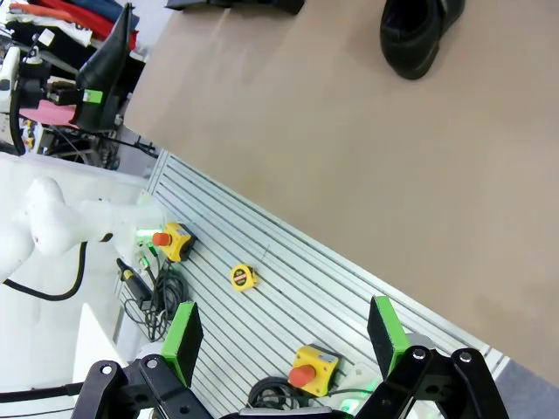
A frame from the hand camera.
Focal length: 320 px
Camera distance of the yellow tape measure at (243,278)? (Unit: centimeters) 69.9 centimeters.
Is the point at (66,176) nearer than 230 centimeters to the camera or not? Yes.
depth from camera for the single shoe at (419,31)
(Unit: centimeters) 32.9 centimeters.
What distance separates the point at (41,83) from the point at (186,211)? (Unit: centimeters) 52.5 centimeters.
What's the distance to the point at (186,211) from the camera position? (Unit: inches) 33.8 inches.
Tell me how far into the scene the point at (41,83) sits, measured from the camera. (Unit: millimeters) 410 millimeters.
